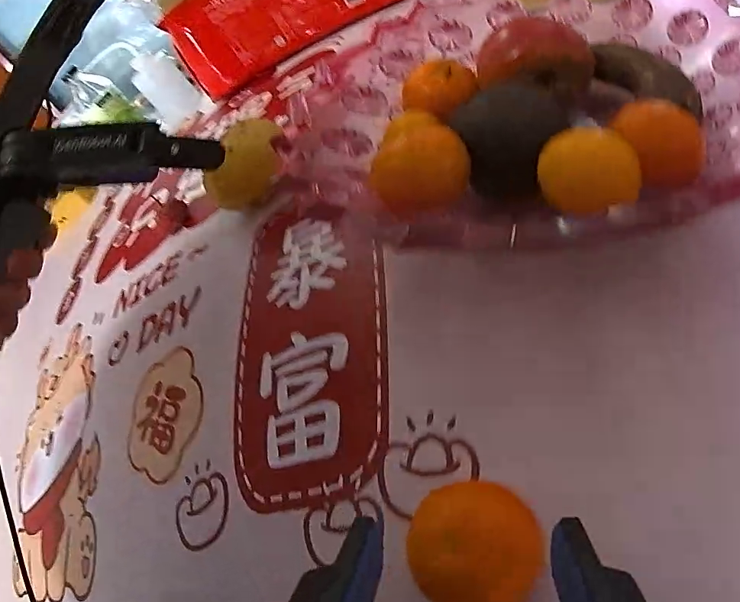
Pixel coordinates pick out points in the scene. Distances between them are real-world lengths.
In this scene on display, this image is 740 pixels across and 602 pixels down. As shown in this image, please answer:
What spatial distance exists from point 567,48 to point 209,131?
43.4 cm

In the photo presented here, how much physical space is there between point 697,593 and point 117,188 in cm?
75.6

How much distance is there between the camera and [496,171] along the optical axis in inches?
7.62

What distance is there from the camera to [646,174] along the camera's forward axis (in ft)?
0.467

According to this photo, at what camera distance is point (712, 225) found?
0.173 m

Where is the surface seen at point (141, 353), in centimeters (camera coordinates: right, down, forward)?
(-17.7, 3.0, 32.8)

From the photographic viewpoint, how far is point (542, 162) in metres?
0.148

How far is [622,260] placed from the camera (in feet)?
0.607

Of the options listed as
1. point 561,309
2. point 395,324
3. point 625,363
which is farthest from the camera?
point 395,324

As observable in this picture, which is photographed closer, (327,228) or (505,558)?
(505,558)

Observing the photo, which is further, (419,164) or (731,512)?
(419,164)

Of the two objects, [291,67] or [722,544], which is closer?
[722,544]

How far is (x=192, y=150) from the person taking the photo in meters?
0.235

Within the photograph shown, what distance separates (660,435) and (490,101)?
0.528 feet

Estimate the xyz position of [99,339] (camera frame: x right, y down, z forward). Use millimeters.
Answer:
(-254, 20, 385)

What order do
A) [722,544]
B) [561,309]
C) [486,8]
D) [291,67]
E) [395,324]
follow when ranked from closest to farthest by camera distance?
1. [722,544]
2. [561,309]
3. [395,324]
4. [486,8]
5. [291,67]

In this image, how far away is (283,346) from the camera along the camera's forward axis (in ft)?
0.824

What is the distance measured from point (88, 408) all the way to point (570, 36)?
42.6 centimetres

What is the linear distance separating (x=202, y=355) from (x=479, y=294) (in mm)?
177

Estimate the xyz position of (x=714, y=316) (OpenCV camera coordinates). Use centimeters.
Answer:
(13.6, -0.1, 15.2)

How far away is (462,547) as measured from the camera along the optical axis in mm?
119

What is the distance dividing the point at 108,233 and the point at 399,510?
52.6 cm

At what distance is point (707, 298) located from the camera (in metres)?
0.157
